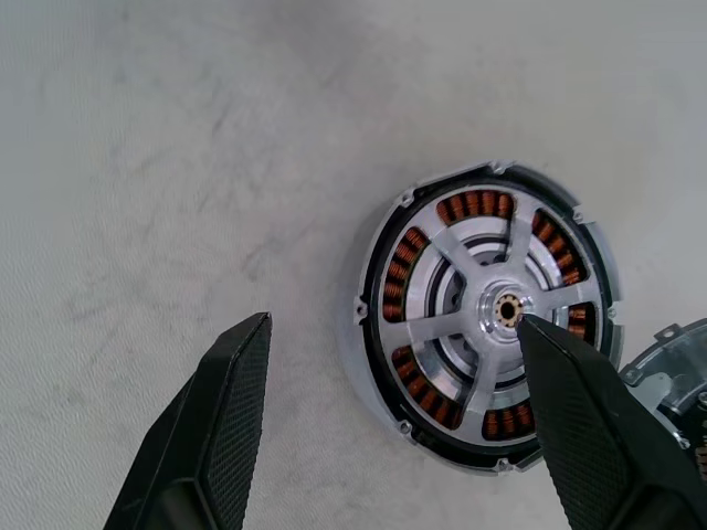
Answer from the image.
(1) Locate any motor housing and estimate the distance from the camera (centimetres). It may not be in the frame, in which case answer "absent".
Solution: (483, 320), 13.3 centimeters
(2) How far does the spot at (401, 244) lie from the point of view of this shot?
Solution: 13.5 centimeters
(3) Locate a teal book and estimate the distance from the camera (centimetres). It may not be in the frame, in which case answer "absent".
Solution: absent
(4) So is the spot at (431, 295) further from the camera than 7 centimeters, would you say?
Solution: Yes
